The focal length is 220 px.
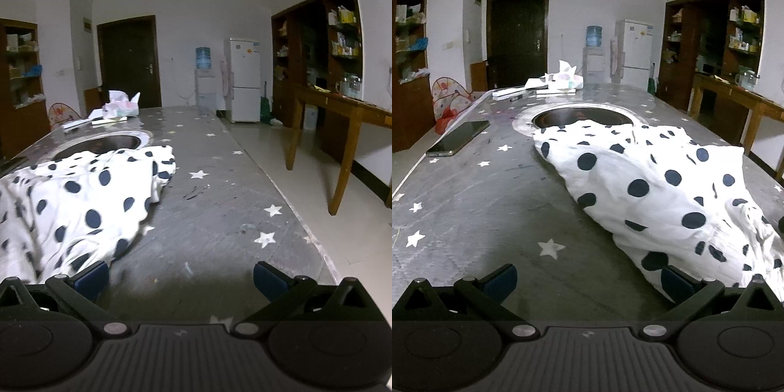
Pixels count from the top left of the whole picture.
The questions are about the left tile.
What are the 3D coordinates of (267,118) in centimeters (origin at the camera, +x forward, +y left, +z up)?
(370.1, -128.2, 138.8)

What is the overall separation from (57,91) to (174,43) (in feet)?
6.968

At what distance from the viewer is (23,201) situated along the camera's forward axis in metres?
0.218

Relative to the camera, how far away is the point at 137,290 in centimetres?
17.1

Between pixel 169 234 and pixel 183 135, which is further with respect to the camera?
pixel 183 135

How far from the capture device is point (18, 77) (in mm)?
1978

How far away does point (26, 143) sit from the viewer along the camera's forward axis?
2.390m

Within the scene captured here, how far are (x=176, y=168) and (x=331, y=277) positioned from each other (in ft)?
0.958

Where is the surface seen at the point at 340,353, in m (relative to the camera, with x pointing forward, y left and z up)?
(0.037, -0.037, -0.038)

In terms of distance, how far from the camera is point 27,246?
166 millimetres

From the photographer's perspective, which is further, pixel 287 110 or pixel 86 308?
pixel 287 110

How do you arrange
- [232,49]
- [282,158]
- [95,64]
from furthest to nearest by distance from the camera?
[95,64], [232,49], [282,158]

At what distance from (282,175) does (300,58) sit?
241.9 centimetres

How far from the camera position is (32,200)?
0.726 ft

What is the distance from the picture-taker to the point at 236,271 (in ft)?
0.621

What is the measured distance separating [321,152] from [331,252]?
185.2cm

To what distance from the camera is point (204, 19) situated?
302.5cm

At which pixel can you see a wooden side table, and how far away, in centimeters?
(356, 121), 100.9 centimeters
